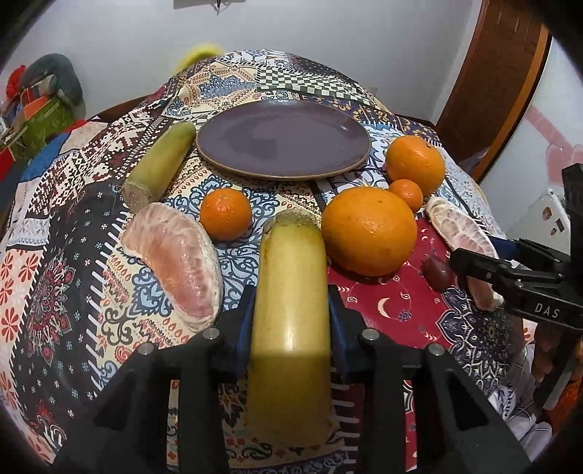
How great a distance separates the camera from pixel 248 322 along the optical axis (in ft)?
0.296

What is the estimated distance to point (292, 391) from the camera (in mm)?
69

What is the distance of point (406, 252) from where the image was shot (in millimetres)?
121

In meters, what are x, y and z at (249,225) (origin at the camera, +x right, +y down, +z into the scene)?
(-0.030, -0.007, 0.152)

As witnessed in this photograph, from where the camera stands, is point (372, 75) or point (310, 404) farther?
point (372, 75)

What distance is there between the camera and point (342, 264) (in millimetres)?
130

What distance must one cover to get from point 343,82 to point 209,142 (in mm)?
473

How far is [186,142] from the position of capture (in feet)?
0.627

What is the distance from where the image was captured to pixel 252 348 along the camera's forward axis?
3.30 inches

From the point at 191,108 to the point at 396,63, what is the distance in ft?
5.768

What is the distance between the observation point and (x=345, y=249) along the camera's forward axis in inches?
4.81

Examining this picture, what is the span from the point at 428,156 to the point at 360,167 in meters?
0.072

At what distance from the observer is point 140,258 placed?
0.122m

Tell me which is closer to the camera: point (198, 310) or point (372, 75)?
point (198, 310)

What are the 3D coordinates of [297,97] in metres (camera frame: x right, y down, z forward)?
(0.009, -0.246, 0.349)

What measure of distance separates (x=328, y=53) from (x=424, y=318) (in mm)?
1627

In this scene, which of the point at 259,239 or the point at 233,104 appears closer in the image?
the point at 259,239

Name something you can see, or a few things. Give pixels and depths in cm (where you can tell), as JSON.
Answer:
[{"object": "purple plate", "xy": [284, 140], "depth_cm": 23.3}, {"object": "small dark fruit", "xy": [437, 272], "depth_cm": 13.0}, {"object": "wooden door", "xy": [502, 73]}]
